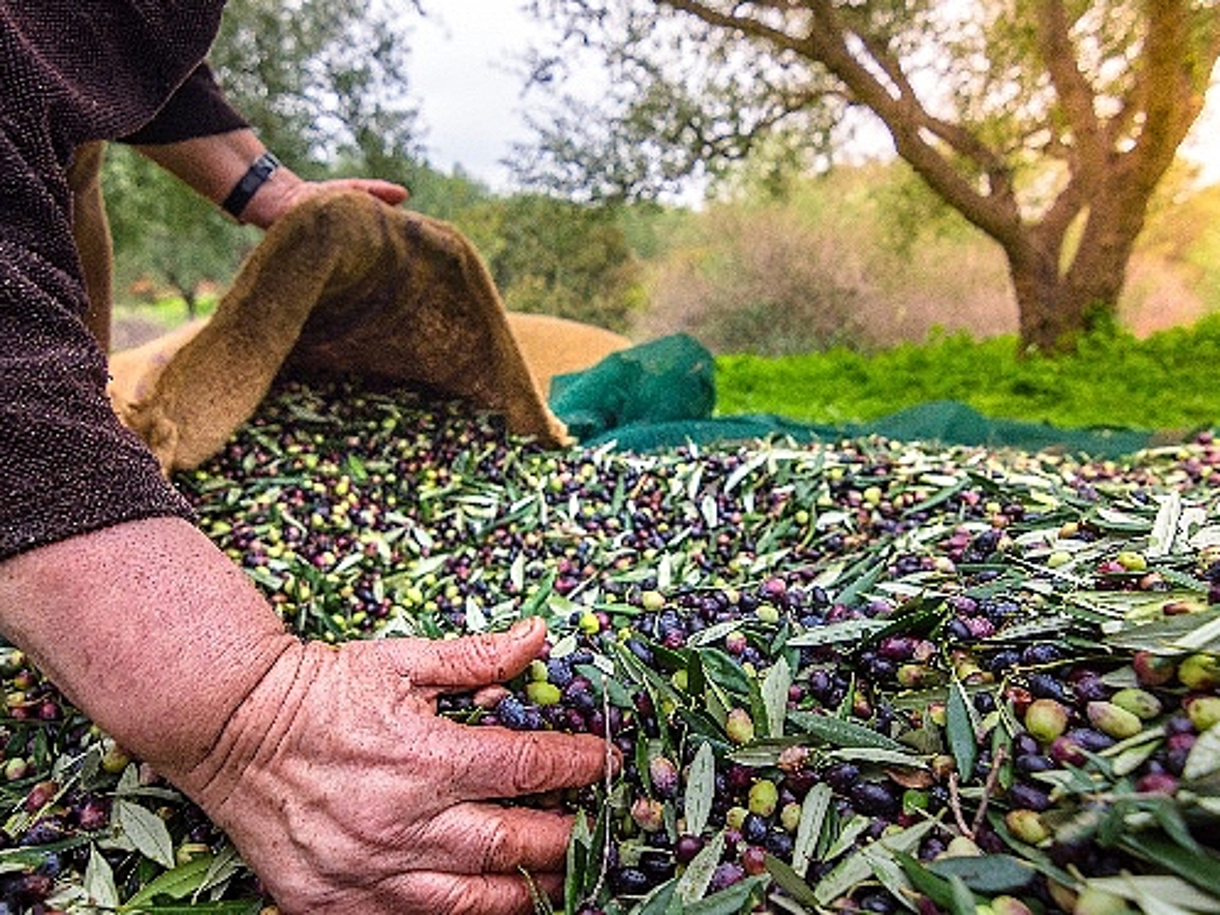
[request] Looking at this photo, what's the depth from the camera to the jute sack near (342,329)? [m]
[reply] 1.354 meters
